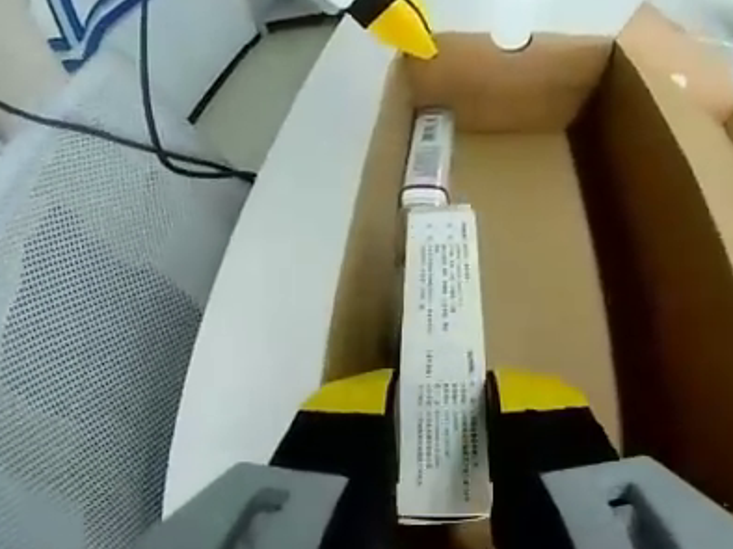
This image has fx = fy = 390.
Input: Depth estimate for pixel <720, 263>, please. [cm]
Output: 10.8cm or so.
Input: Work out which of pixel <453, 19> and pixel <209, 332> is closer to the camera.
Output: Pixel <209, 332>, it seems.
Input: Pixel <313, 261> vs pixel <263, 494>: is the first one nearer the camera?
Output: no
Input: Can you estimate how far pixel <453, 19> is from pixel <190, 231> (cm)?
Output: 39.0cm or so.
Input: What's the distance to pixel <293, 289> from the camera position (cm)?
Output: Somewhere near 25.2cm.
